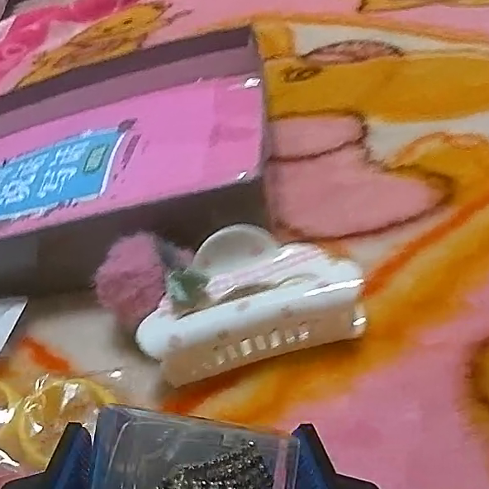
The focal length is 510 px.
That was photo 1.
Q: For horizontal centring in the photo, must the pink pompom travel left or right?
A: right
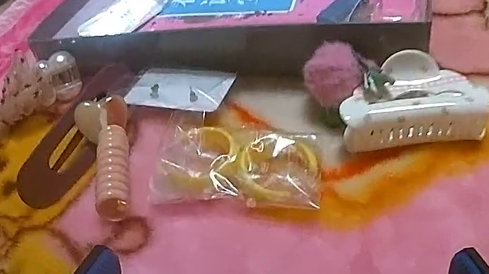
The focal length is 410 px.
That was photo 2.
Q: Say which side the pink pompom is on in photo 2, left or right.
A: right
